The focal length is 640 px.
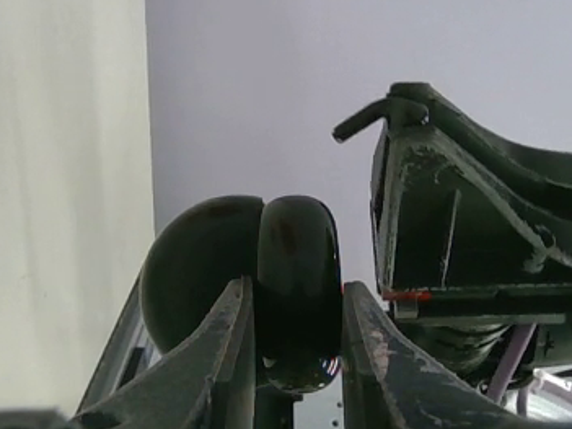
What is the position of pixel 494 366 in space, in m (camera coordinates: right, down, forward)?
(0.114, 0.083, 0.343)

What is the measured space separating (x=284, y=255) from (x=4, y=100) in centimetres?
22.9

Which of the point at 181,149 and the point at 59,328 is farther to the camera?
the point at 181,149

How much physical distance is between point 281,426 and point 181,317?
402 mm

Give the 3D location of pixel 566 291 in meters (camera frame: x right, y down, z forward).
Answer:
(0.117, 0.032, 0.260)

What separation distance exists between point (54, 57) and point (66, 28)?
0.102 feet

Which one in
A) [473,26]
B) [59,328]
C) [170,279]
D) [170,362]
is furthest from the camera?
[473,26]

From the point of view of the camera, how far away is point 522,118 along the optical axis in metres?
0.775

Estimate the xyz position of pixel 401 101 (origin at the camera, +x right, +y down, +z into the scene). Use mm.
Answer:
(39, -37, 210)

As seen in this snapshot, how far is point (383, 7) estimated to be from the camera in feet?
2.394

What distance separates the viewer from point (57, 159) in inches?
15.54

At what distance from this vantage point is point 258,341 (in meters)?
0.141

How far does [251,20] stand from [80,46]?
1.089 ft

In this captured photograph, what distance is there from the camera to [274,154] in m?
0.787

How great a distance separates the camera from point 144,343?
646 millimetres

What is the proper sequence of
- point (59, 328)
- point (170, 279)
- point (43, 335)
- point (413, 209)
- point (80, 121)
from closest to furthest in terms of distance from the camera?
point (170, 279) → point (413, 209) → point (43, 335) → point (59, 328) → point (80, 121)

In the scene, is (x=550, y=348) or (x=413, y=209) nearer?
(x=413, y=209)

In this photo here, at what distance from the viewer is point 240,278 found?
144 millimetres

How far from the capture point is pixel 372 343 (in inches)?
4.02

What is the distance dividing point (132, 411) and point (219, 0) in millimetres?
705

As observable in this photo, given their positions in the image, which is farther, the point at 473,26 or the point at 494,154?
the point at 473,26

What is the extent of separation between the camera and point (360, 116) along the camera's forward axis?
214 mm

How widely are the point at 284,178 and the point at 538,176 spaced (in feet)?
1.806
